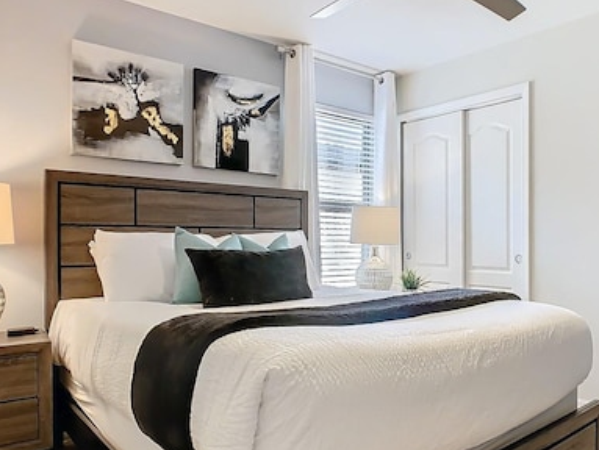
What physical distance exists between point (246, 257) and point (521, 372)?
55.5 inches

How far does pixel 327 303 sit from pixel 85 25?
7.58 ft

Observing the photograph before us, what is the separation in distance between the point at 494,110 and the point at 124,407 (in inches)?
132

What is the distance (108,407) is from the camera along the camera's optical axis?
208cm

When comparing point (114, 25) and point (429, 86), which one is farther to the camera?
point (429, 86)

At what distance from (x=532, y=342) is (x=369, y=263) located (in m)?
2.26

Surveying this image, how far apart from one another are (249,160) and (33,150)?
1353mm

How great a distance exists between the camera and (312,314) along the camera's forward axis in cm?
167

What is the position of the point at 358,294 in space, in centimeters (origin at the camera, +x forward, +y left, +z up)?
(276, -33, -38)

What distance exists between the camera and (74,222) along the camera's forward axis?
3080 millimetres

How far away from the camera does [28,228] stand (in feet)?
10.0

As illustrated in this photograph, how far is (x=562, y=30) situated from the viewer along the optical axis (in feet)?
11.2

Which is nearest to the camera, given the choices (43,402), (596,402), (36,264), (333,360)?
(333,360)

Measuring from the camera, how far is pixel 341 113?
4463 millimetres

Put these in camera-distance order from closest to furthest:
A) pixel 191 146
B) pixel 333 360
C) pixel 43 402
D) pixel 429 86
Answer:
pixel 333 360 < pixel 43 402 < pixel 191 146 < pixel 429 86

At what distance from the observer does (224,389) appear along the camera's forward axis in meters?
1.22

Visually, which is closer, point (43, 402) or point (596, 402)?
point (596, 402)

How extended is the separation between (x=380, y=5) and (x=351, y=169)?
155 centimetres

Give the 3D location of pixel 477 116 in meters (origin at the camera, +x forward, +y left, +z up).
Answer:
(4.04, -1.46, 0.88)

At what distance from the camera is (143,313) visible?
7.20ft

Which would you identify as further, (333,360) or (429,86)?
(429,86)

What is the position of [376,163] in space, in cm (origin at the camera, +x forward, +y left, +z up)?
(464, -72, 56)

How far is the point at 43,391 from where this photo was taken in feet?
8.22
